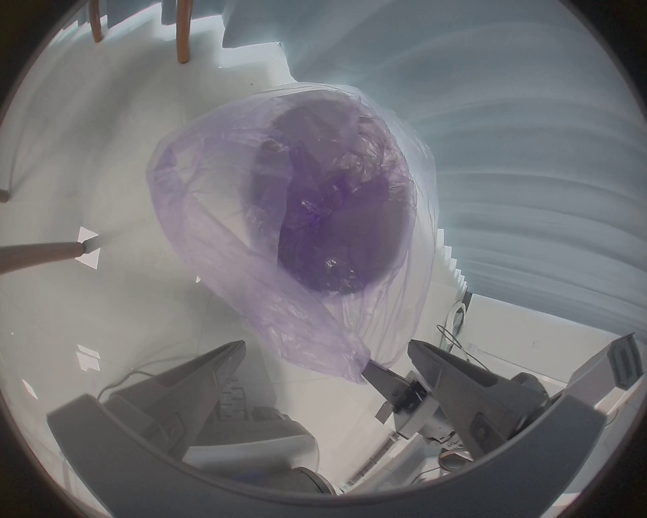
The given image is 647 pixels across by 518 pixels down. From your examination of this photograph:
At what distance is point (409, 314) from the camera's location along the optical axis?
0.790 metres

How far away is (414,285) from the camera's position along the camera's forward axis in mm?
774

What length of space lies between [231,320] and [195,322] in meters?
0.076

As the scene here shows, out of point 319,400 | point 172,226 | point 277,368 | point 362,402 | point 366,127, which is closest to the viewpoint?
point 366,127

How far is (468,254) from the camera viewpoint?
82.3 cm

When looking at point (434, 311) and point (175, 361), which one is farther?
point (434, 311)

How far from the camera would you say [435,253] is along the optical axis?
86.6 cm

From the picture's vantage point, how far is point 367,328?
2.018ft

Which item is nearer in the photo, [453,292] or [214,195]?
[214,195]

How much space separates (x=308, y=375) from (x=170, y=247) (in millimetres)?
514

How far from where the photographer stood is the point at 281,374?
16.87 inches

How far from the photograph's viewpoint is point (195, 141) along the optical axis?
243 mm

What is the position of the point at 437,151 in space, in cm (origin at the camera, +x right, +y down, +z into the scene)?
(32.3, -30.6, 38.6)

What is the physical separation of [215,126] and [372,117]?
11.71 inches

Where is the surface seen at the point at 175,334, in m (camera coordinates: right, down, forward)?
(-0.297, 0.150, 0.268)

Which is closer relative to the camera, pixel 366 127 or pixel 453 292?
pixel 366 127

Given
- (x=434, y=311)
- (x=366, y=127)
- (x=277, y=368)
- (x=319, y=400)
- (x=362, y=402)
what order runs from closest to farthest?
1. (x=366, y=127)
2. (x=277, y=368)
3. (x=319, y=400)
4. (x=362, y=402)
5. (x=434, y=311)

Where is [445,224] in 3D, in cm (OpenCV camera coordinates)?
(54.9, -15.8, 67.4)

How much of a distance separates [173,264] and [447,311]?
176.8 cm

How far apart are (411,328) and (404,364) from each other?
0.316 meters

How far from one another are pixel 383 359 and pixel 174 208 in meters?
0.940

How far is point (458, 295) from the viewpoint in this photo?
140.4 centimetres

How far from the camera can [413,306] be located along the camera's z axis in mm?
806
